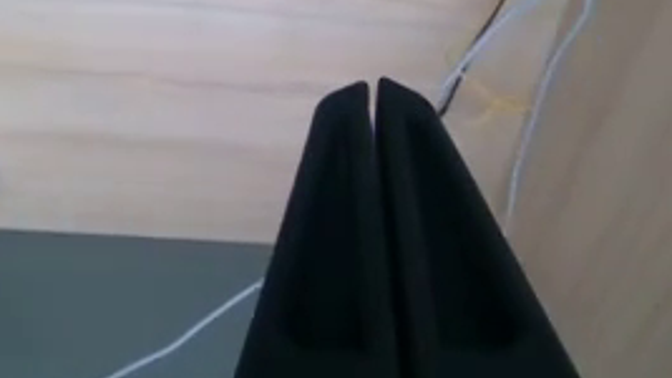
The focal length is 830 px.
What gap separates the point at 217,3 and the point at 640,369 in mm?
548

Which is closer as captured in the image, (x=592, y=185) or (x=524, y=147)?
(x=592, y=185)

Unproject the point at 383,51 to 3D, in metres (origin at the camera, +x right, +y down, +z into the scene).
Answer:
(0.054, -0.154, 0.955)

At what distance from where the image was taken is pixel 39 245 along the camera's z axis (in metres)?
1.17

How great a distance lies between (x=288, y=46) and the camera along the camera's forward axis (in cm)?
94.9

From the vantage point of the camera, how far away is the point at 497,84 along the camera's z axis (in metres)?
0.98

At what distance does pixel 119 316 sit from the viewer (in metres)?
1.12

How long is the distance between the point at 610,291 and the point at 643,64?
7.95 inches

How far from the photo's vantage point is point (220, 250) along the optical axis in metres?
1.20

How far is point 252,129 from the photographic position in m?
1.05

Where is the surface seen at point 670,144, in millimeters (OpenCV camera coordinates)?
(263, -34, 673)

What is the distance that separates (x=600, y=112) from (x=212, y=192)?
53.7cm

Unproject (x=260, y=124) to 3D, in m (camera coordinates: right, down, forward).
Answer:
(-0.093, -0.078, 1.040)

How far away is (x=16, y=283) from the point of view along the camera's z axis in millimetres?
1135

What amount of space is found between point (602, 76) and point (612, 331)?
23.4cm

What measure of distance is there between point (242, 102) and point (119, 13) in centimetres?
18.2

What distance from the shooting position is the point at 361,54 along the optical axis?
0.96m

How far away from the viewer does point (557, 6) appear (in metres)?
0.90

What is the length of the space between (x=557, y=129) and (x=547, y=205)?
84 millimetres
